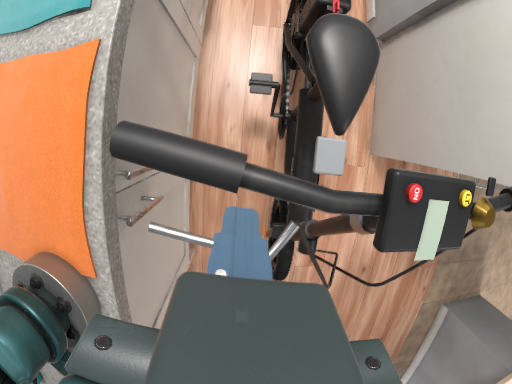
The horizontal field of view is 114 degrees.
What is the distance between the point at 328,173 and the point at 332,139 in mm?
28

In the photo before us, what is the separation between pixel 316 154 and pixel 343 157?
0.076 feet

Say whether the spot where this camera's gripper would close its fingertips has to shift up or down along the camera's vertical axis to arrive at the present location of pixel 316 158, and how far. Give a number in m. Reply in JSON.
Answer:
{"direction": "up", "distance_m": 0.044}

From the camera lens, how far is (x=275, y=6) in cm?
101.3

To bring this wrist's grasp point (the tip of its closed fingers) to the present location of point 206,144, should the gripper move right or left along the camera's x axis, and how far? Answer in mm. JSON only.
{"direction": "left", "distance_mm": 29}

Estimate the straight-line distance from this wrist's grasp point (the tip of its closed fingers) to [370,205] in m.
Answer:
0.12

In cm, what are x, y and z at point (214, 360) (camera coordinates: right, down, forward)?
(-0.6, 2.3, 2.9)

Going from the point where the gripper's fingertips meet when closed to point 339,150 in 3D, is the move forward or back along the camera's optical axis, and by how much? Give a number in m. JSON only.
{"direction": "forward", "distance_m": 0.031}

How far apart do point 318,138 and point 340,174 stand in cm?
3.5

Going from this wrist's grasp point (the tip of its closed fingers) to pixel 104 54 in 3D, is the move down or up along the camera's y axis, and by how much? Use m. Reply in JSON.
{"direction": "up", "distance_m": 0.176}

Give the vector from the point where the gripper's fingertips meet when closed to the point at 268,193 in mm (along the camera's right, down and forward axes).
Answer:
(20, -16, 40)

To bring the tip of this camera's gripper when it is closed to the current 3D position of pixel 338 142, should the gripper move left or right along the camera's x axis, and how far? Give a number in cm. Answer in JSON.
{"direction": "right", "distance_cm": 7.6}

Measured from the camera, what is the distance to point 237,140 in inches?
45.34

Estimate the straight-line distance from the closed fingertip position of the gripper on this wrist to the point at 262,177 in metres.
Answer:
0.05

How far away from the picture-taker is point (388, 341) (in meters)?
1.50

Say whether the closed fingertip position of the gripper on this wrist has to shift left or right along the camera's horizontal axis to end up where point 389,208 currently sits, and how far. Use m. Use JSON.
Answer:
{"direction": "right", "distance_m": 0.122}

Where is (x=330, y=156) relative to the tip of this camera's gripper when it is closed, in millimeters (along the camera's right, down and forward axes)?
(70, -46, 32)

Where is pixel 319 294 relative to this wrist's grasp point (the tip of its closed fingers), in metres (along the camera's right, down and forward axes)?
(0.023, 0.002, -0.121)

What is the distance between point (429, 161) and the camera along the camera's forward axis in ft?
2.43

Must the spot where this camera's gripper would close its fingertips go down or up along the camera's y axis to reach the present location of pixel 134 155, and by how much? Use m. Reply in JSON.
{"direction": "up", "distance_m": 0.047}
